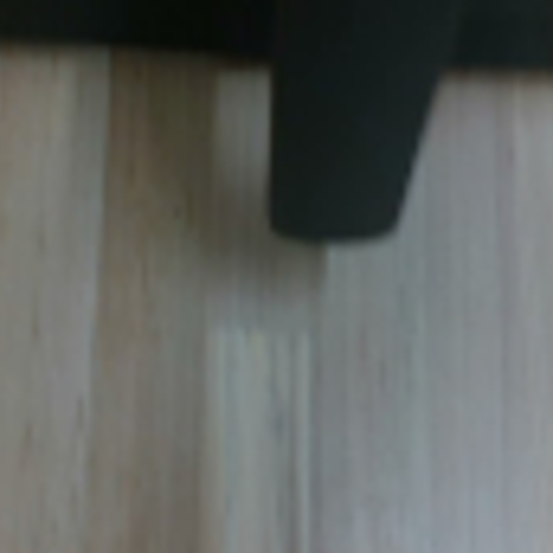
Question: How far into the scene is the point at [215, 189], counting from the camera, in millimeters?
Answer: 262 mm.

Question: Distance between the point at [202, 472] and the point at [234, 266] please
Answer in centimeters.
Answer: 5.0 cm.

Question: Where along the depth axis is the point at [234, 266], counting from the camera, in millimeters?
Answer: 257 mm.

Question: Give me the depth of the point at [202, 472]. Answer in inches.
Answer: 9.6 in.

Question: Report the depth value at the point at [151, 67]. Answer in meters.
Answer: 0.270 m.

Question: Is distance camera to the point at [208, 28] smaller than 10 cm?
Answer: No.

